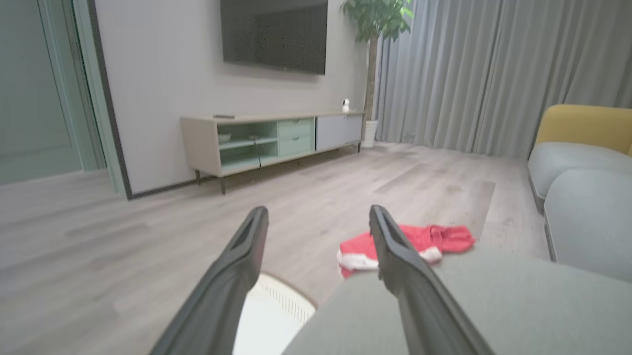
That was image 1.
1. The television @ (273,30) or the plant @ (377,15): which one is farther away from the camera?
The plant.
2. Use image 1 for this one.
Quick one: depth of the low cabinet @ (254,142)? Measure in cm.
190 cm.
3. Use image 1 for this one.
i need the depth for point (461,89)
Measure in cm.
336 cm.
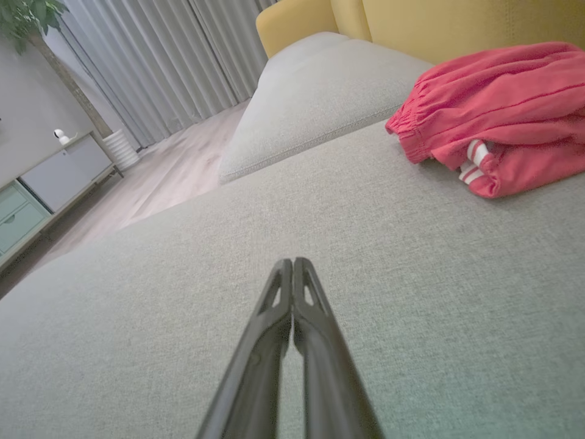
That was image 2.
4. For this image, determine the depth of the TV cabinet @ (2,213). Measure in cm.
183 cm.
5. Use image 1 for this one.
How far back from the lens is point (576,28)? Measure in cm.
258 cm.
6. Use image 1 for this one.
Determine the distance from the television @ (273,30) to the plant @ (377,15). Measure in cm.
148 cm.
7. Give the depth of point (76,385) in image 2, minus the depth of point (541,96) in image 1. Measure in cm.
-264 cm.
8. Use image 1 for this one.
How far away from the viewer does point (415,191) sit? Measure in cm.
190 cm.
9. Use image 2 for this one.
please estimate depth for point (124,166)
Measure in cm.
319 cm.
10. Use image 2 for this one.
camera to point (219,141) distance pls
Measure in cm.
251 cm.
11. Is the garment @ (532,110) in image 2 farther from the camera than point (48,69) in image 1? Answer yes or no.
No.
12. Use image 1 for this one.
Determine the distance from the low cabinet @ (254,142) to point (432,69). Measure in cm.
288 cm.
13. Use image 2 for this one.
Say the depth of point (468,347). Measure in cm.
15 cm.
